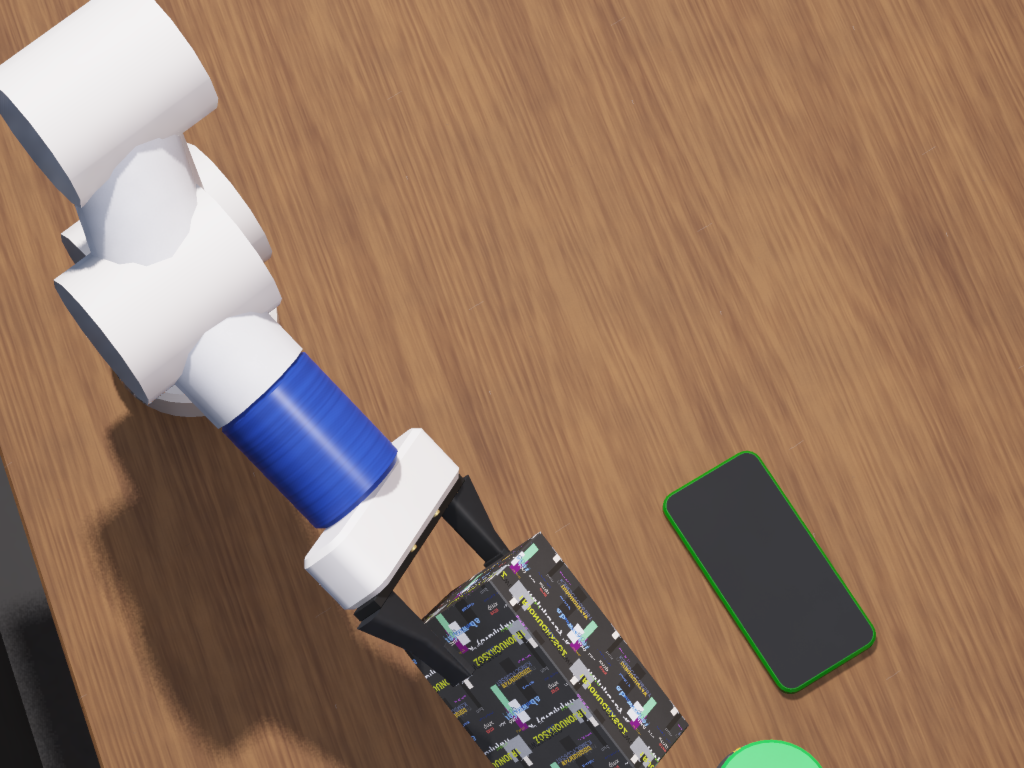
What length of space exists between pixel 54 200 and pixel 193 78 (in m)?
0.370

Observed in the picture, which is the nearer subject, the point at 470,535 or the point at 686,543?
the point at 470,535

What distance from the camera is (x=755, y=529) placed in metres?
1.648

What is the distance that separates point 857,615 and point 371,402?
0.324 m

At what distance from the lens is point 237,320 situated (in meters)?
1.418

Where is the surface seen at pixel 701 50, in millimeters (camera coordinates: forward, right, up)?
(1761, 123, 216)

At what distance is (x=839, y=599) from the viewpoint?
1.634m

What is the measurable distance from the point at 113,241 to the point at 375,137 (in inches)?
14.61

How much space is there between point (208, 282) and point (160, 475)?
29.0 centimetres

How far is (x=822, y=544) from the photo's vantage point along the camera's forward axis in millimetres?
1654

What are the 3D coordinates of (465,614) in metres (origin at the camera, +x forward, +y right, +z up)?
(1.454, -0.025, -0.123)

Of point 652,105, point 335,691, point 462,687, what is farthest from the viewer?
point 652,105

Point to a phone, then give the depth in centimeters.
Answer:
(769, 572), 163.9 centimeters

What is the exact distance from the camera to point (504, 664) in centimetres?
145.5

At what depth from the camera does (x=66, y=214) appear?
1721 mm

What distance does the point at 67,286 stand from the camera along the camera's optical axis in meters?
1.403

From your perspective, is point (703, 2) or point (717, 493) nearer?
point (717, 493)

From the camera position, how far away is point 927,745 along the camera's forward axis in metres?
1.614
